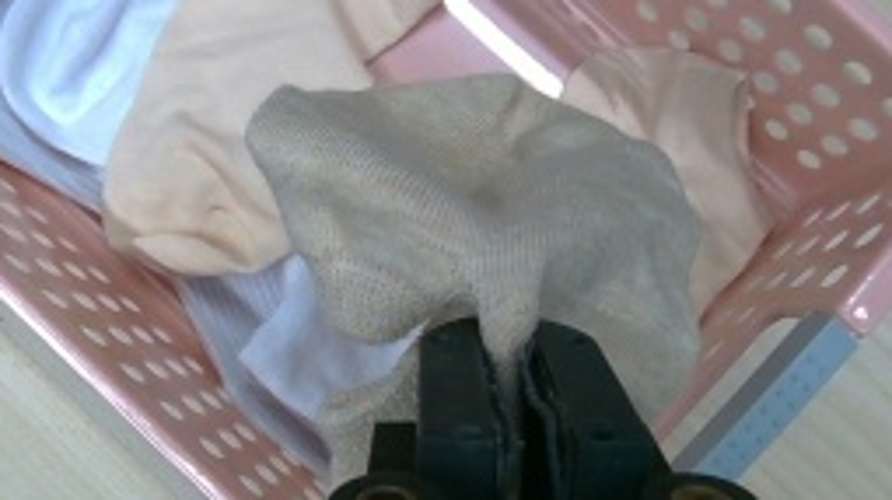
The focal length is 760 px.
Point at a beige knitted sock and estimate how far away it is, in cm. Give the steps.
Pixel: (662, 92)
Edge pixels: (629, 50), (756, 247)
Apparent size = √((756 − 629)² + (247 − 50)²) = 234 px
True size ≈ 8.3 cm
Depth = focal length × true size ÷ apparent size = 760 × 8.3 ÷ 234 = 27.0 cm
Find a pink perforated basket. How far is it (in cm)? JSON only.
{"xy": [872, 138], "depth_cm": 22.7}
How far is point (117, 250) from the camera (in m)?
0.257
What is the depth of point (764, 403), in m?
0.196
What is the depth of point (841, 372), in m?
0.283
